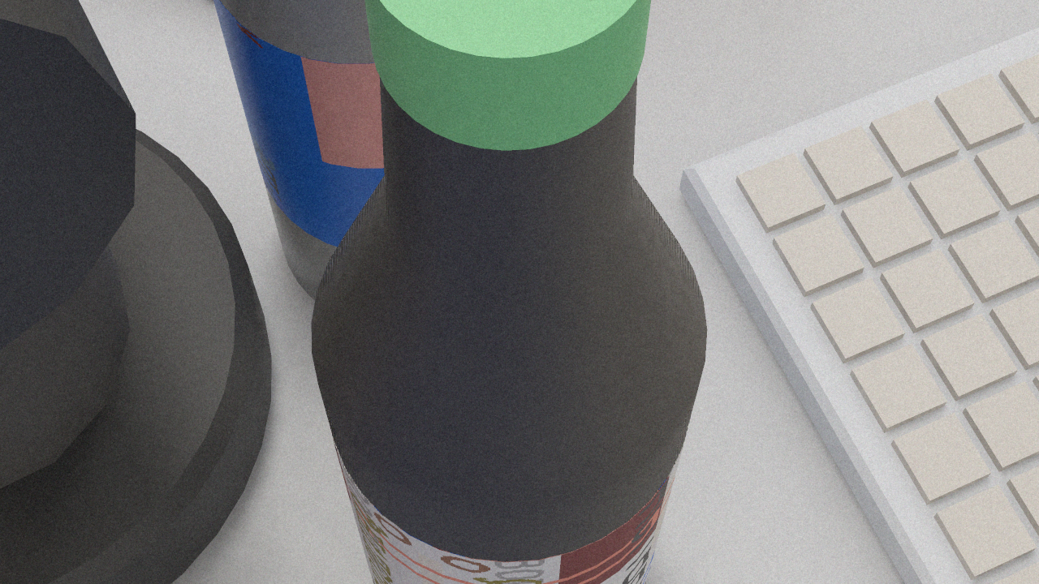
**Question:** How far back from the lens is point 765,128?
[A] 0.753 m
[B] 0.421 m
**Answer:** B

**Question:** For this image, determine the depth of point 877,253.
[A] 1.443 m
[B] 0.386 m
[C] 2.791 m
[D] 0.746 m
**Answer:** B

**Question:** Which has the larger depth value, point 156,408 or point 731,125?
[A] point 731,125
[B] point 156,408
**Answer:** A

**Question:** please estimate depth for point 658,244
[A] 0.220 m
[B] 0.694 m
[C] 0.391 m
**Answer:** A

